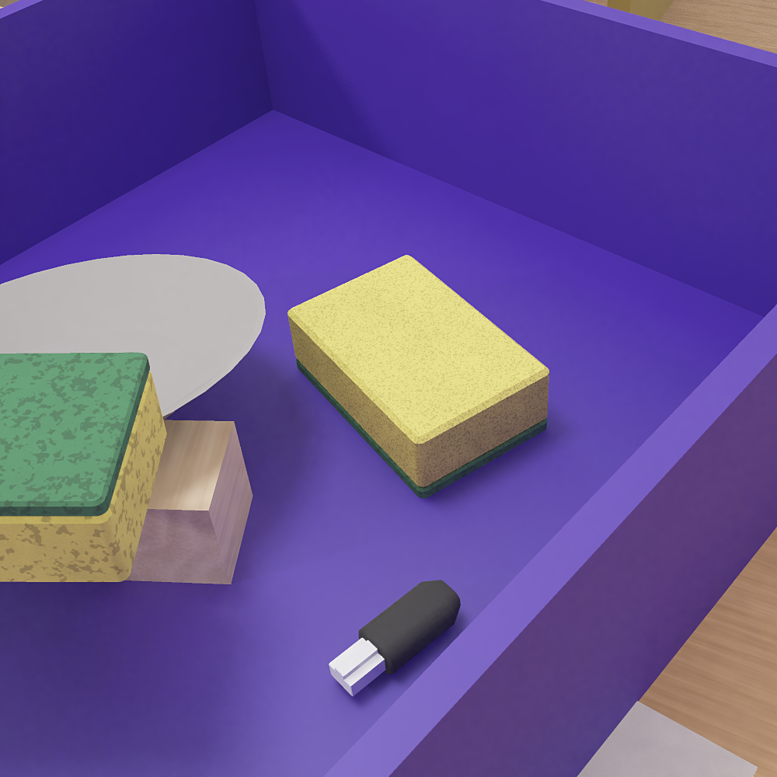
distance camera the block near (195, 506)
Measure in cm. Number only.
36.1
distance camera point (663, 86)
Measure in cm. Number only.
44.3
distance camera the plug near (397, 635)
Measure in cm. Number only.
35.1
distance camera the sponge near (419, 374)
Measure in cm. Number only.
41.4
distance camera point (188, 424)
Measure in cm. Number only.
39.1
distance camera point (179, 412)
Measure in cm. Number only.
45.8
From the sponge near (419, 374), how far is the block near (195, 506) in cm? Number only.
10.6
Work out how far point (771, 352) is from the camera's viewpoint. Measure in cm. Number only.
28.8
